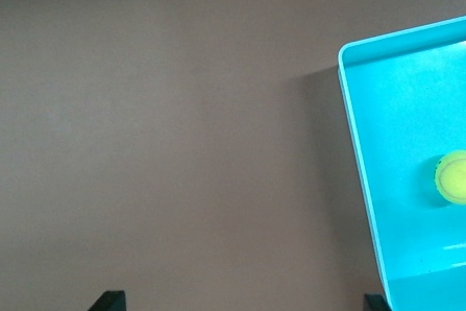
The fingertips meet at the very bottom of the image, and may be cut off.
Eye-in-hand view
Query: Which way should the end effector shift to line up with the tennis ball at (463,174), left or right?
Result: right
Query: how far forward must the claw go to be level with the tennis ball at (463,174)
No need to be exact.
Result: 12 inches
